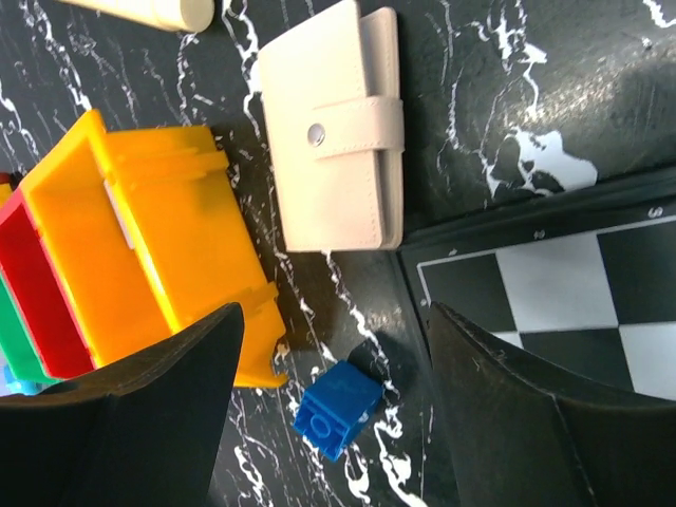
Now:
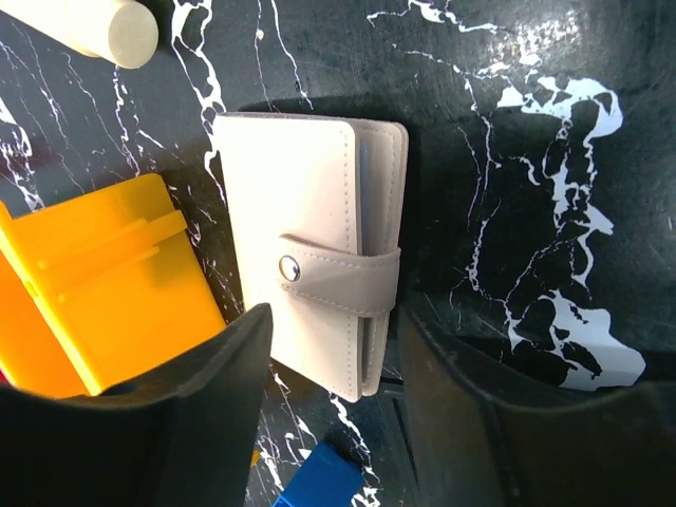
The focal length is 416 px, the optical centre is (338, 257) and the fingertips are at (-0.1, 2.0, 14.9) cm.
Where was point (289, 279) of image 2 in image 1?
[316, 146]
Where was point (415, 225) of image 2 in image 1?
[405, 105]
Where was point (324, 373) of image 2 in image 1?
[349, 232]
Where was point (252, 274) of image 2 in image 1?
[286, 163]
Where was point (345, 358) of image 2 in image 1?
[368, 201]
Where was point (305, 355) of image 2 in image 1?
[331, 222]
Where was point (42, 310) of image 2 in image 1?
[116, 197]
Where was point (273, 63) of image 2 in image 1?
[295, 9]
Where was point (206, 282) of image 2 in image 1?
[242, 219]
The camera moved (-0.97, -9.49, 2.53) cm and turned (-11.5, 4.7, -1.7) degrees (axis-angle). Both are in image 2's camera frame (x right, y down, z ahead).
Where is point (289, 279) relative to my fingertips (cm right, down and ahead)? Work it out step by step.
In image 1: (316, 146)
Lens distortion: small
Corrected for the turn = (316, 146) rotated by (11.5, -4.7, 1.7) degrees = (283, 48)
Shift in y = 48 - 279 = -231 px
Pixels from centre = 48 - 257 = -209 px
Depth = (focal length × move down - pixels from centre × move ahead) / shift = (416 × (-9.49) - (-209) × 2.53) / (-231) = (-3947.84 - (-528.77)) / (-231) = -3419.07 / (-231) = 14.8 cm
Right of the camera = (x - centre x) × depth / focal length = (289 - 338) × 14.8 / 416 = -1.7 cm
Down from the camera = (y - centre y) × depth / focal length = (279 - 257) × 14.8 / 416 = 0.8 cm
From the fingertips = (right, down, depth) - fingertips = (-1.7, 0.8, 14.8) - (-0.1, 2.0, 14.9) = (-1.6, -1.2, -0.1) cm
Between the fingers? maybe
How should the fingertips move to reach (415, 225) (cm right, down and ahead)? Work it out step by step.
In image 1: (405, 105)
Lens distortion: small
Corrected for the turn = (405, 105) rotated by (11.5, -4.7, 1.7) degrees = (381, 6)
Shift in y = 6 - 225 = -219 px
Pixels from centre = 6 - 257 = -251 px
Depth = (focal length × move down - pixels from centre × move ahead) / shift = (416 × (-9.49) - (-251) × 2.53) / (-219) = (-3947.84 - (-635.03)) / (-219) = -3312.81 / (-219) = 15.1 cm
Right of the camera = (x - centre x) × depth / focal length = (415 - 338) × 15.1 / 416 = 2.8 cm
Down from the camera = (y - centre y) × depth / focal length = (225 - 257) × 15.1 / 416 = -1.2 cm
From the fingertips = (right, down, depth) - fingertips = (2.8, -1.2, 15.1) - (-0.1, 2.0, 14.9) = (2.9, -3.2, 0.2) cm
Between the fingers? no
